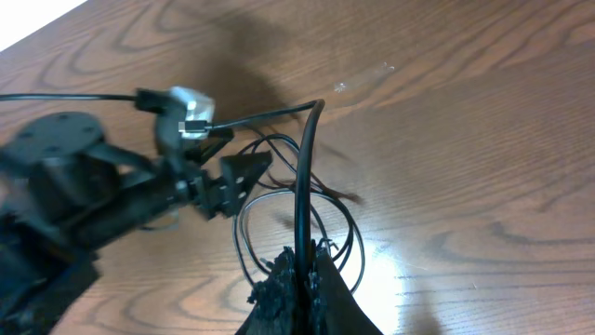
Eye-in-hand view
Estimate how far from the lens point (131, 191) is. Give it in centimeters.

That's 28.0 cm.

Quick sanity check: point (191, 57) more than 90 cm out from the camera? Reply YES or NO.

NO.

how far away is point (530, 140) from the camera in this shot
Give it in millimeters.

It's roughly 355 mm from the lens.

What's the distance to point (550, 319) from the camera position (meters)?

About 0.357 m.

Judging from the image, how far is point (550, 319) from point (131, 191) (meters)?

Just about 0.491 m.

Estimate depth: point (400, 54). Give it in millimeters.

That's 393 mm.

